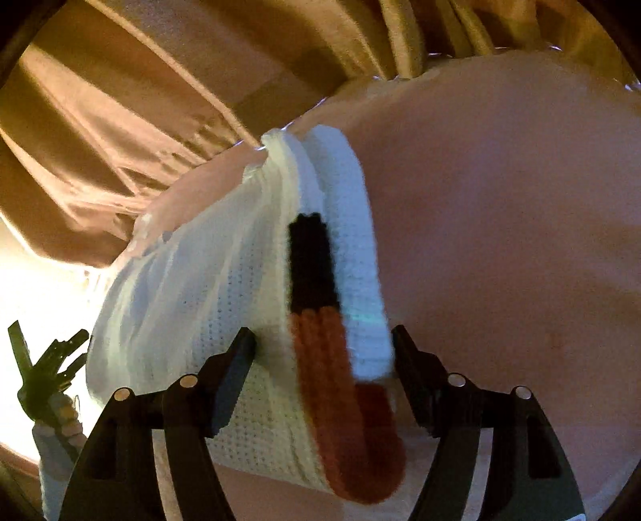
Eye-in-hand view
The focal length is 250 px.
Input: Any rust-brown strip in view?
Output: yes
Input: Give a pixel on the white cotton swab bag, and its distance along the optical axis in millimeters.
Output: white cotton swab bag not visible
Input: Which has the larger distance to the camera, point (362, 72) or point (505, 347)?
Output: point (362, 72)
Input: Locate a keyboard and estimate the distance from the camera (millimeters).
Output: not in frame
